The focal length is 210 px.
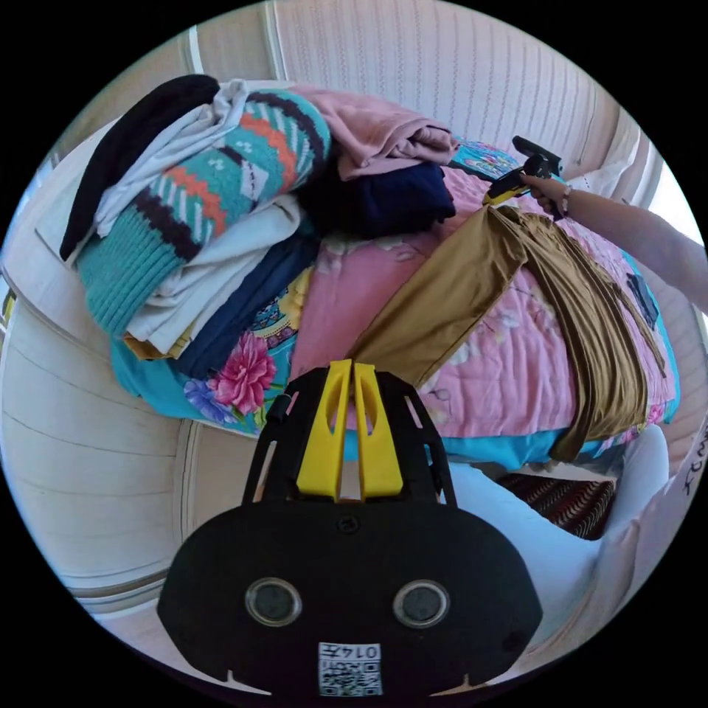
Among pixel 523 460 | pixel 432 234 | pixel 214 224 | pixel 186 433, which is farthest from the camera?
pixel 186 433

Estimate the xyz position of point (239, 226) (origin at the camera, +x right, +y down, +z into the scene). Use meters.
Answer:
(-0.141, -0.164, 0.196)

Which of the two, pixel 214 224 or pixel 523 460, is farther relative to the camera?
pixel 523 460

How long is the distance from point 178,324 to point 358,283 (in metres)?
0.243

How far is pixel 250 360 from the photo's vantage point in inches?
10.73

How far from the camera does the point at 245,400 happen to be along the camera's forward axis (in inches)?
10.68

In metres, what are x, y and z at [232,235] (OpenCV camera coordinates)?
(-0.143, -0.146, 0.190)

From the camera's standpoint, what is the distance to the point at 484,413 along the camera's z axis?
0.232 metres

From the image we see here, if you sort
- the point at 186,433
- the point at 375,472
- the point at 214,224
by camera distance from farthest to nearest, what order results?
the point at 186,433, the point at 214,224, the point at 375,472

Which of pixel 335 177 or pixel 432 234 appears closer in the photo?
pixel 335 177

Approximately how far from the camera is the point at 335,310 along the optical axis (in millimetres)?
271

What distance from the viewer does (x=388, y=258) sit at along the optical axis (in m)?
0.301

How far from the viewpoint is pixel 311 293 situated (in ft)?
0.939

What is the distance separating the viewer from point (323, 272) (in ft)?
0.971

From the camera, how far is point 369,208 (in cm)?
23.9

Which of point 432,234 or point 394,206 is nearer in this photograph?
point 394,206

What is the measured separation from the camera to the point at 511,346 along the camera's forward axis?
25.0cm

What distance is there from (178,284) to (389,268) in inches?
10.91

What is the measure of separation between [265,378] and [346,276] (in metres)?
0.184

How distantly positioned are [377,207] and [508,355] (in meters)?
0.277

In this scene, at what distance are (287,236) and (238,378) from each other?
0.218 meters

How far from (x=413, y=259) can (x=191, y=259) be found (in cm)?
29.8

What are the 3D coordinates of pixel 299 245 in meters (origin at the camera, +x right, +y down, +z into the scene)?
(-0.094, -0.196, 0.311)
